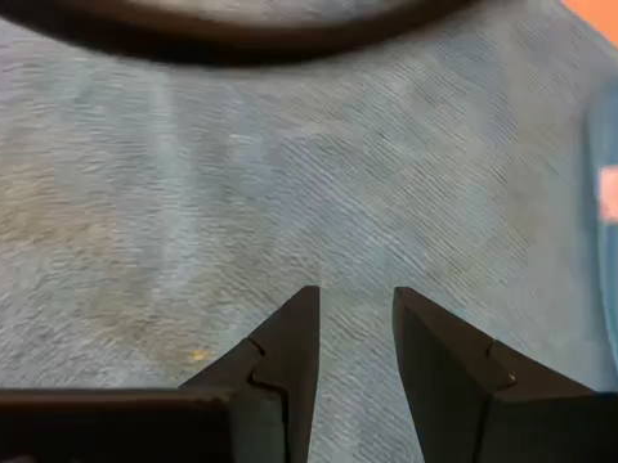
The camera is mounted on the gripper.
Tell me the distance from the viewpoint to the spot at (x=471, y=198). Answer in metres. Looks like 0.155 m.
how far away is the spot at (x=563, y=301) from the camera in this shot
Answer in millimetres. 156 mm, roughly.
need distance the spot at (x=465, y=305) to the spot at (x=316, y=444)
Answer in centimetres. 7.0 cm
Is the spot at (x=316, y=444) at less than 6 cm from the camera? No
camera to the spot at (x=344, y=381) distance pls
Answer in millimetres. The camera is 138 mm from the spot at (x=344, y=381).
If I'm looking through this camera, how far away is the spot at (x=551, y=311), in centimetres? The spot at (x=551, y=311) sits about 15.4 cm away.
